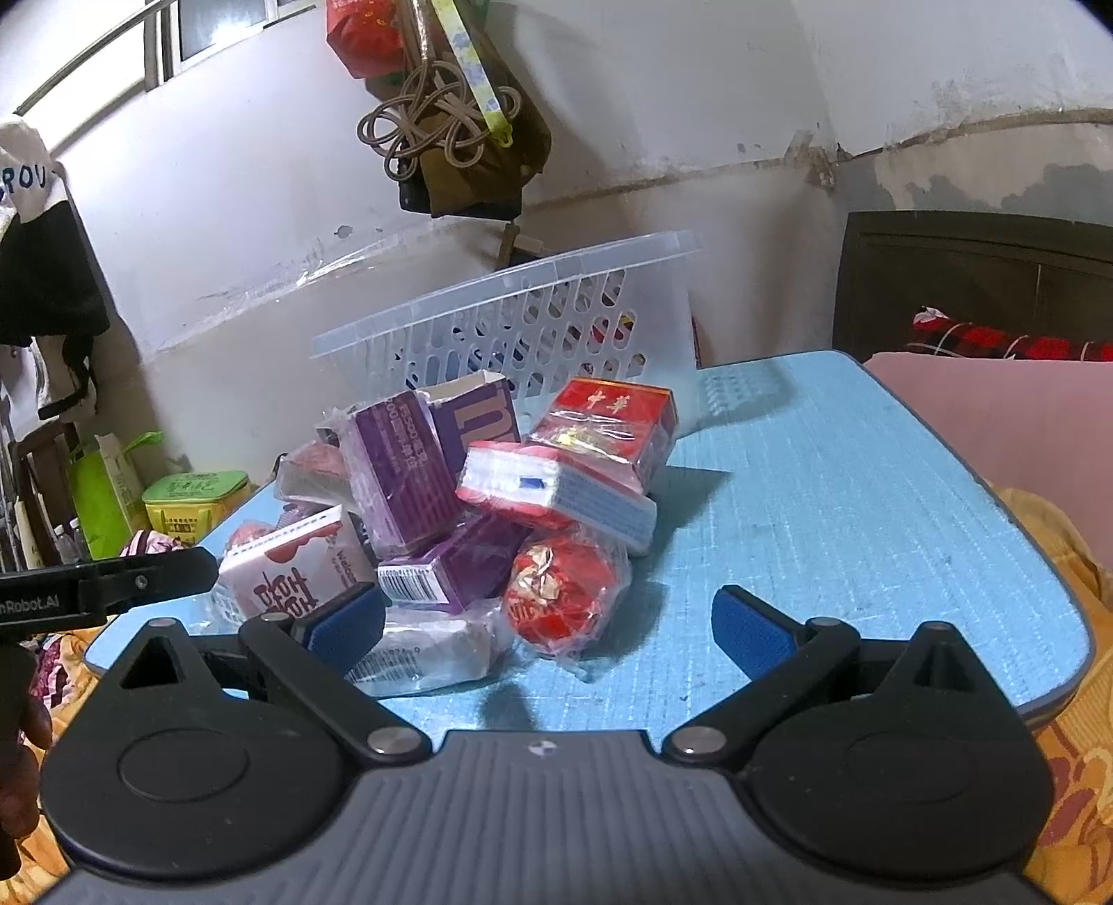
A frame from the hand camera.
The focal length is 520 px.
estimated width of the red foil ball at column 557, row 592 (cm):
4.1
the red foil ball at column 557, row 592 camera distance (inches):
6.9
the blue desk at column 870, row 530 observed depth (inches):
7.7
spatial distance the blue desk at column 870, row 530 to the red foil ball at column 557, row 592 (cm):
14.0
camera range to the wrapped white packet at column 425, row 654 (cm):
18.1
